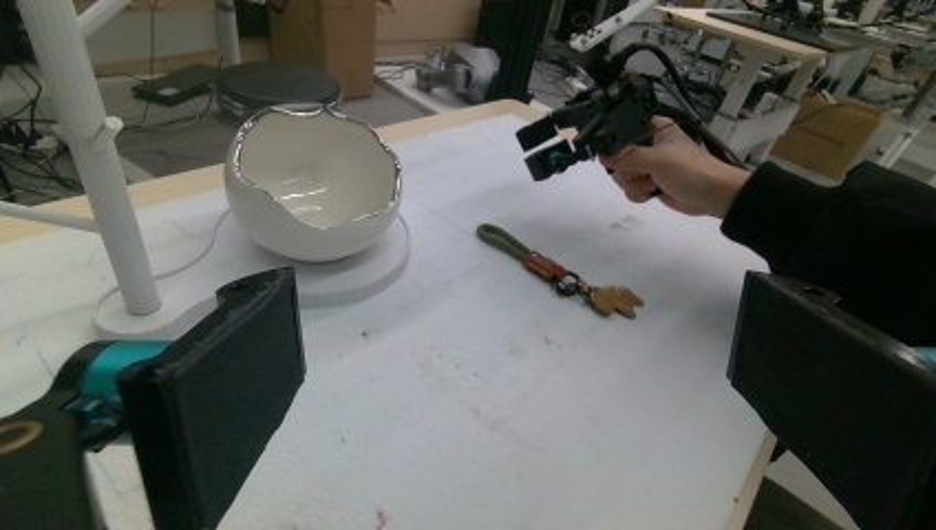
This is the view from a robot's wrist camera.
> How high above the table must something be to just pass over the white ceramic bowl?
0.107 m.
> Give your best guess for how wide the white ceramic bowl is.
0.129 m.
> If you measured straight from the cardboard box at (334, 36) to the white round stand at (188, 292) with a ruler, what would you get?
2.226 m.
